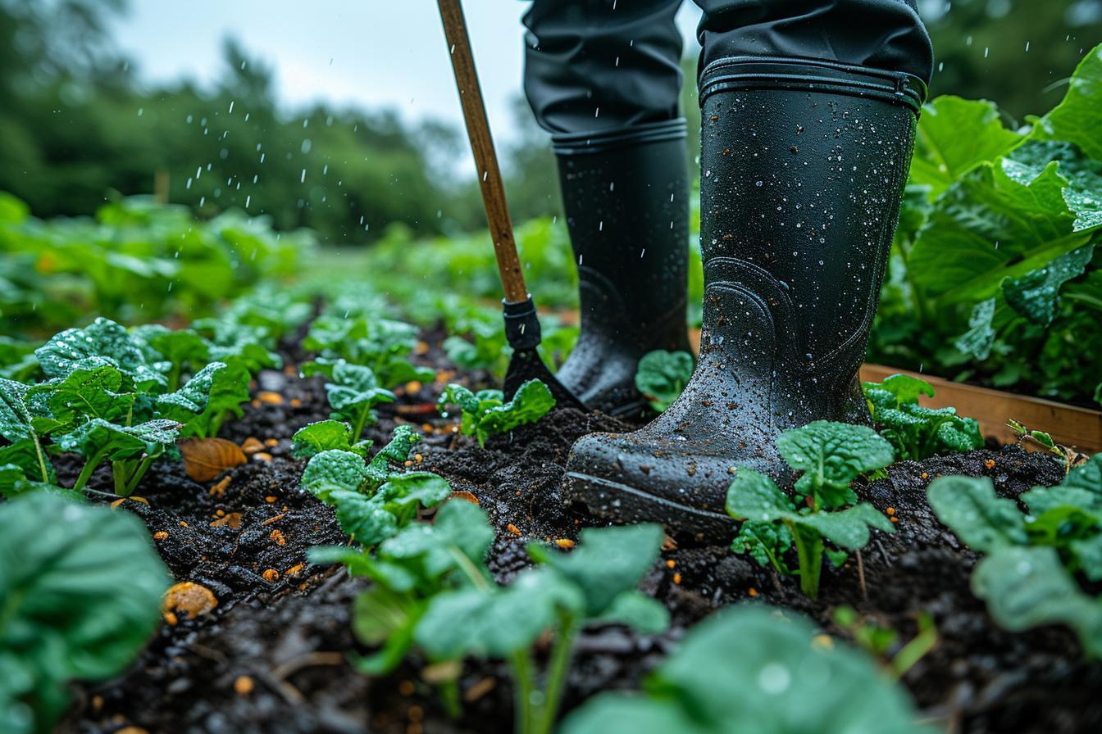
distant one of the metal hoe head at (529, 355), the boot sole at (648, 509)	The metal hoe head.
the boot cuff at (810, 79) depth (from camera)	59.8 cm.
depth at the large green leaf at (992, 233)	82.3 cm.
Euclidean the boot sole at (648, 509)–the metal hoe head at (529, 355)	25.4 cm.
